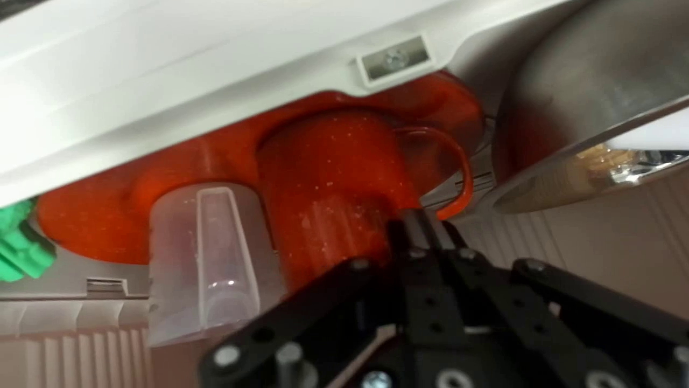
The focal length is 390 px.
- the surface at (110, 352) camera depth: 27 cm
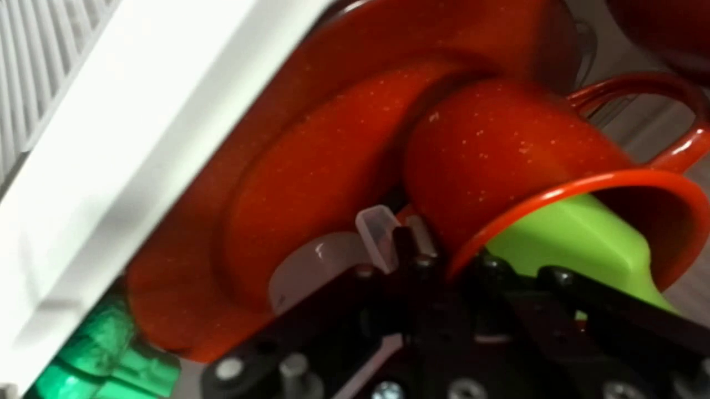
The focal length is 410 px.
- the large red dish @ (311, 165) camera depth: 18 cm
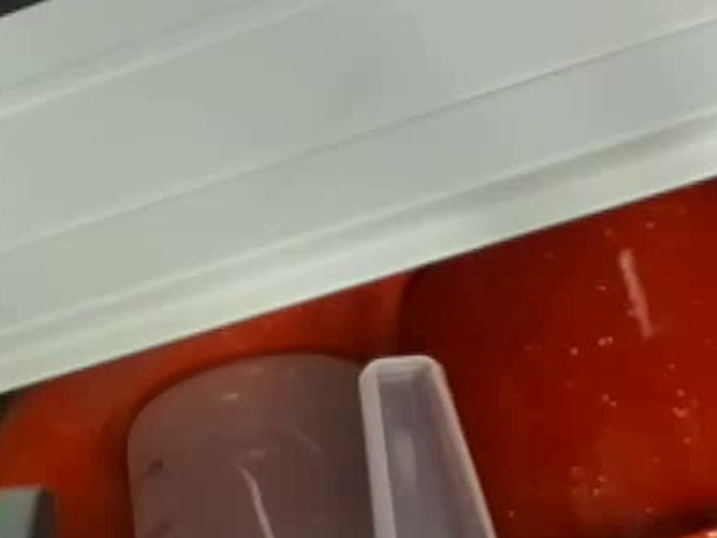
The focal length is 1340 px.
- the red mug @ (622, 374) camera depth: 28 cm
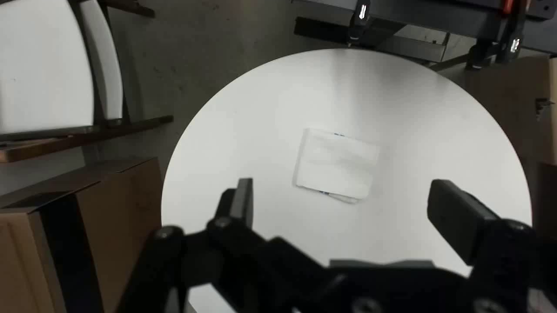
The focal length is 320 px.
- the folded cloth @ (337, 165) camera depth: 74 cm
